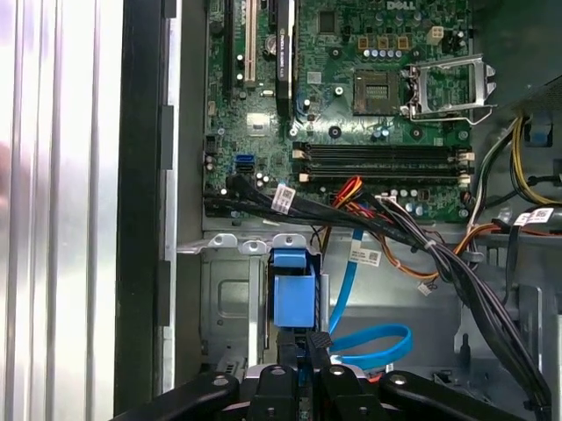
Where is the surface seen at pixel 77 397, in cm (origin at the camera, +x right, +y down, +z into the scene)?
(-19.8, 18.1, 33.9)

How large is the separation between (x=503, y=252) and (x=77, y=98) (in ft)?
1.343

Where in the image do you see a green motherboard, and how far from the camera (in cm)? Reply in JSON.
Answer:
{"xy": [350, 114], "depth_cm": 32.3}

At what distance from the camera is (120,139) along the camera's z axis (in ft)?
0.541

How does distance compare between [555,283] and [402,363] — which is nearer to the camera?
[555,283]

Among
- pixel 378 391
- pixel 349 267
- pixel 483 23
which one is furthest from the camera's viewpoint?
pixel 483 23

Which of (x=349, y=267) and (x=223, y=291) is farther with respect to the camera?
(x=223, y=291)

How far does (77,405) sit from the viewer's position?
0.339 m

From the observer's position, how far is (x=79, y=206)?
0.343 metres

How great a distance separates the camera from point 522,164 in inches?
12.92

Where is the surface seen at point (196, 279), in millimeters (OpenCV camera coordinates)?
(-74, 59, 313)

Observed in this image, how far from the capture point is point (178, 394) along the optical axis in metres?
0.099

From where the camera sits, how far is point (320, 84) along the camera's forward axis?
0.325 metres

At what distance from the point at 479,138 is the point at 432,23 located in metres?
0.117

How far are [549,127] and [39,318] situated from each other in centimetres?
52.8

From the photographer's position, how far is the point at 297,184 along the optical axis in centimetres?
31.9

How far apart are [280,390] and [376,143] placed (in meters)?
0.265

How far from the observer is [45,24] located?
0.347 metres
